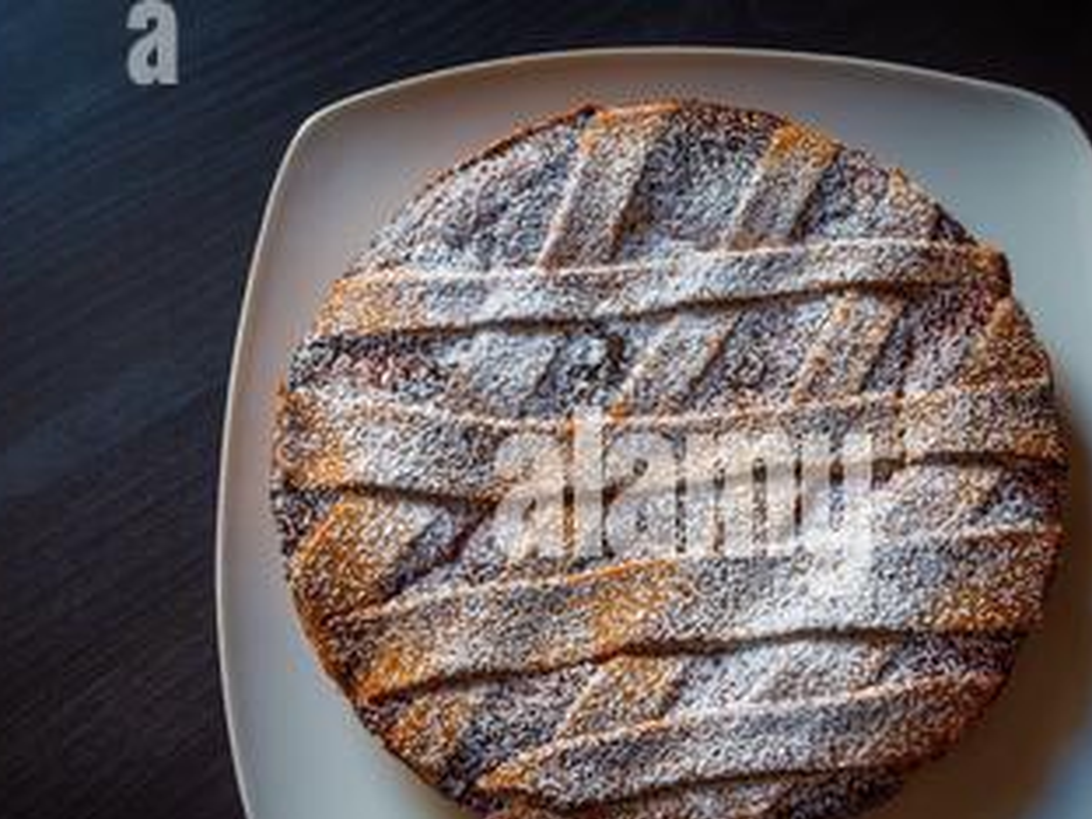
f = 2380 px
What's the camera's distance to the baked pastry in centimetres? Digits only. 73.2
